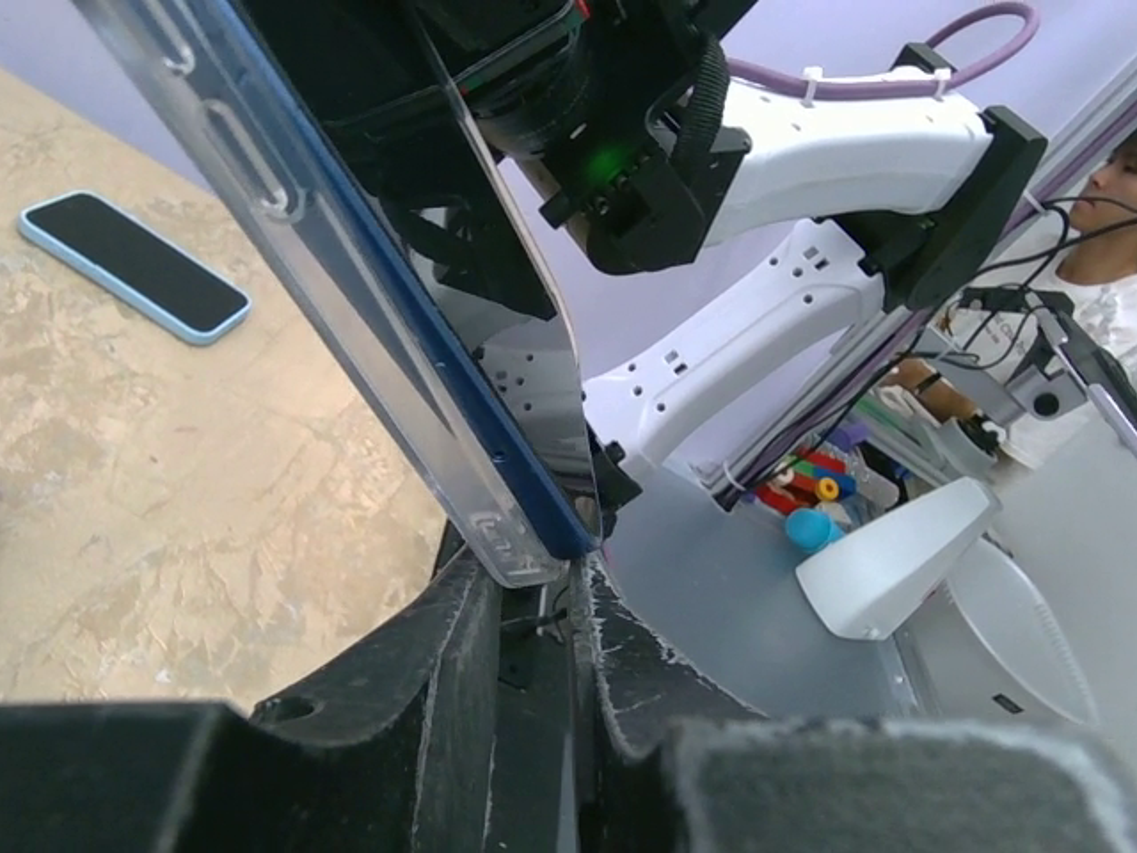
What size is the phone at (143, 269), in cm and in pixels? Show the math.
True size ≈ 15.6 cm
Edges: (42, 203), (232, 327)
Size in pixels = √((232 - 42)² + (327 - 203)²) = 227 px
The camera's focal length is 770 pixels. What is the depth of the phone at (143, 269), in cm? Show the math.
Depth = focal length × true size / size in pixels = 770 × 15.6 / 227 = 52.9 cm
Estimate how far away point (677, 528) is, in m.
0.761
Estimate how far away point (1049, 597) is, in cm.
262.1
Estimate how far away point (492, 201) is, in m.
0.157
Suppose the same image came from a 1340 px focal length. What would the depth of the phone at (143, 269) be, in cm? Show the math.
Depth = focal length × true size / size in pixels = 1340 × 15.6 / 227 = 92.1 cm
